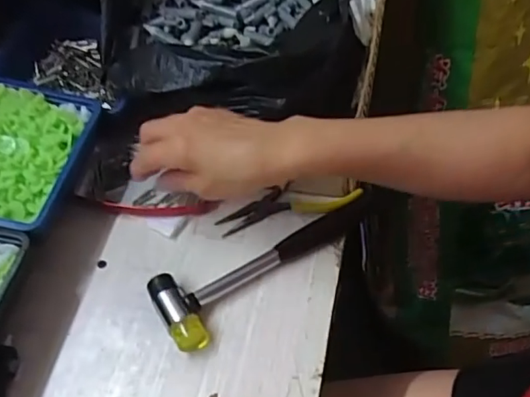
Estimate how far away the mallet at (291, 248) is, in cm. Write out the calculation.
Endpoints: (149, 298), (372, 202)
Actual span: about 19.4 cm
Span in pixels = sqrt((372 - 149)^2 + (298 - 202)^2) = 243 px
Focal length: about 530 px
Depth = focal length * actual span / span in pixels = 530 * 19.4 / 243 = 42.3 cm
